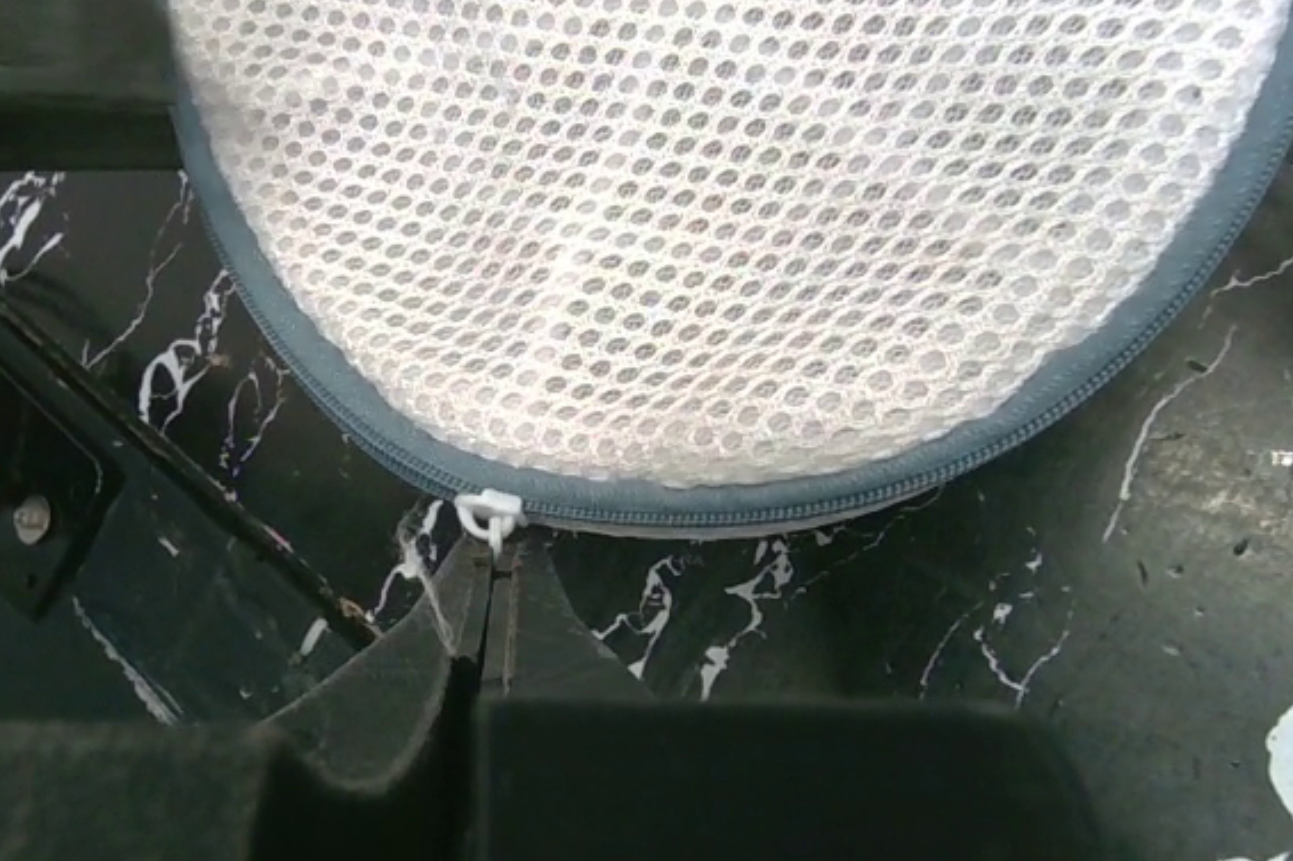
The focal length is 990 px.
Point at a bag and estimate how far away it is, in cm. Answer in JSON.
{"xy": [720, 183], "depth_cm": 13.5}
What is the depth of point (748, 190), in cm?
13.3
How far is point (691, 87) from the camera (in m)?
0.14
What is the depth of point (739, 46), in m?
0.13
